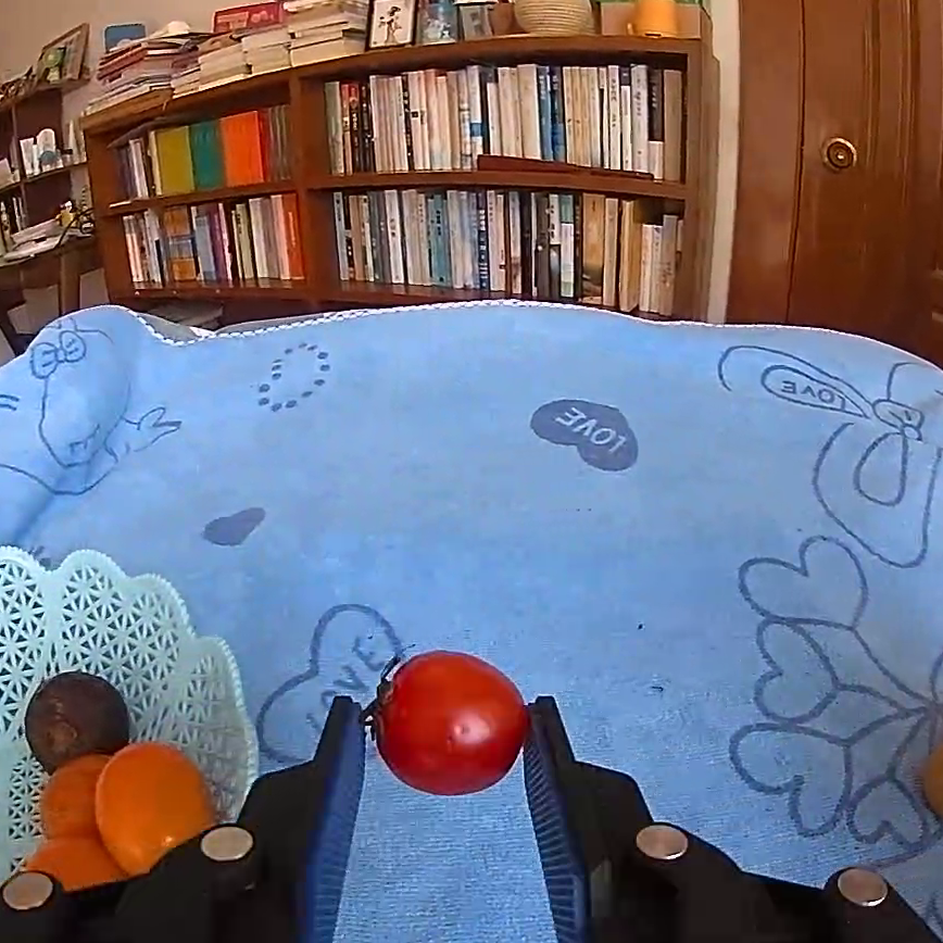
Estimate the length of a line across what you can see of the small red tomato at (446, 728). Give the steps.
Real span ≈ 2.7 cm
Opposite edges: (423, 791), (473, 656)
Apparent span = √((473 − 423)² + (791 − 656)²) = 144 px
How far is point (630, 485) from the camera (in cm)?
35.0
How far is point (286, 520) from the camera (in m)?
0.333
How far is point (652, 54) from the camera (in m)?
0.837
